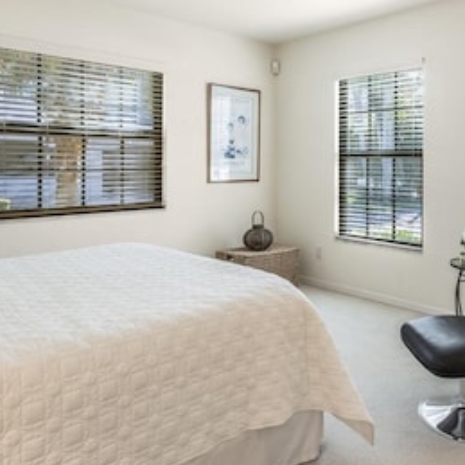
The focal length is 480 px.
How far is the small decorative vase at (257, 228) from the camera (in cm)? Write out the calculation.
Endpoints: (257, 210), (257, 251)
Physical size ≈ 41.6 cm
Size in pixels = 251 - 210 = 41 px
Depth = focal length · physical size / size in pixels = 480 · 41.6 / 41 = 487.0 cm
